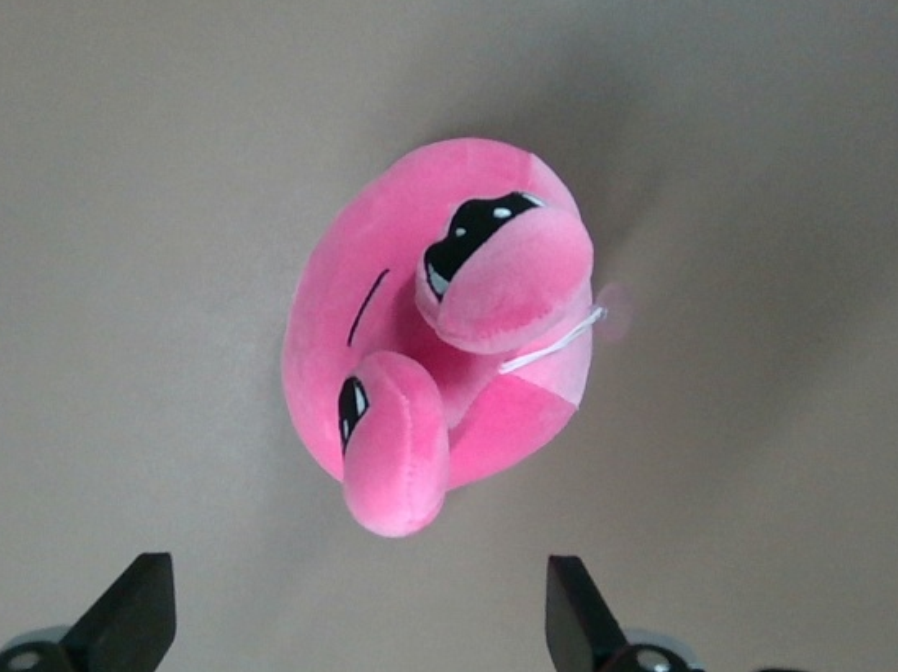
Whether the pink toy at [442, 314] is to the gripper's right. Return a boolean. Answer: true
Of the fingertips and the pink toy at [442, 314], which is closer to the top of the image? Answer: The pink toy at [442, 314] is closer to the top edge than the fingertips.
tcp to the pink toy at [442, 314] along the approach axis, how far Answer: 4.2cm in the pointing direction.
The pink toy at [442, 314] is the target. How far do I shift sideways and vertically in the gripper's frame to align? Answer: Move 2.3cm right and 7.2cm up.
